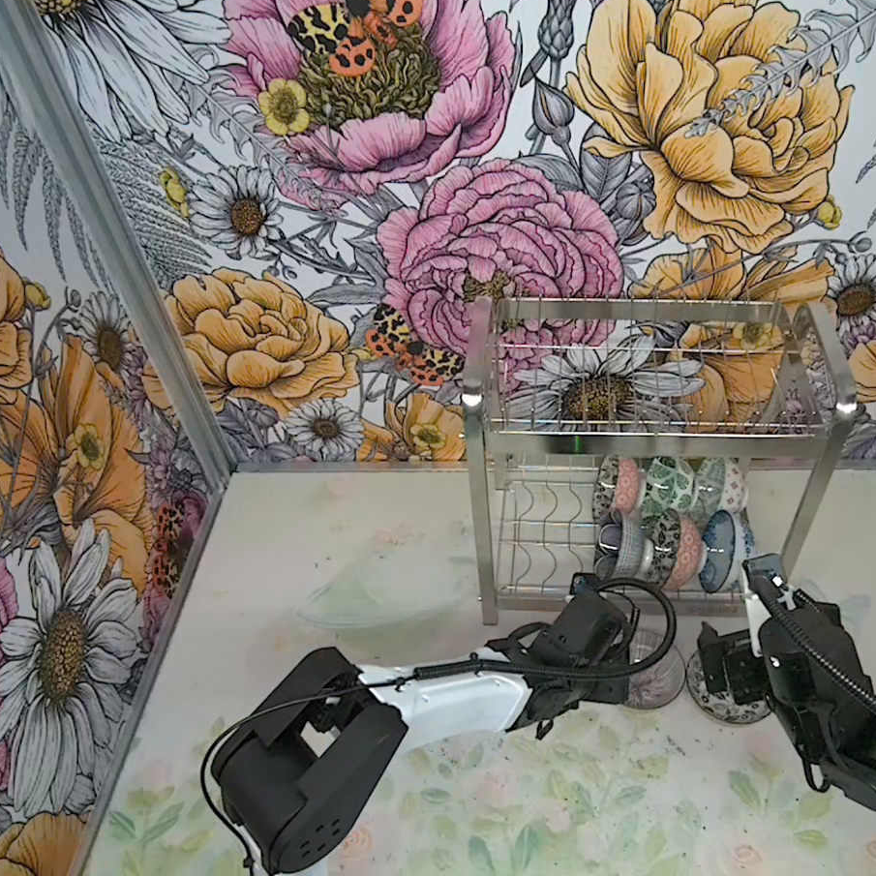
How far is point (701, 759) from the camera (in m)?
0.92
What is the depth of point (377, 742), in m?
0.48
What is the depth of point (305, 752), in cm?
51.5
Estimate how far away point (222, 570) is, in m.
1.08
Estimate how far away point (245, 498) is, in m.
1.19
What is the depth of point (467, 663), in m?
0.62
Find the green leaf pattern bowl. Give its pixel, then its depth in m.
(667, 478), 1.128 m
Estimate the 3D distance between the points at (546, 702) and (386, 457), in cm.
69.4
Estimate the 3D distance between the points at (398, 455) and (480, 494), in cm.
45.7
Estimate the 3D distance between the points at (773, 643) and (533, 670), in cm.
21.9
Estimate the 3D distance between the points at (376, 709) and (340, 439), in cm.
80.7
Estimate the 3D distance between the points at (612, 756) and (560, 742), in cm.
6.6
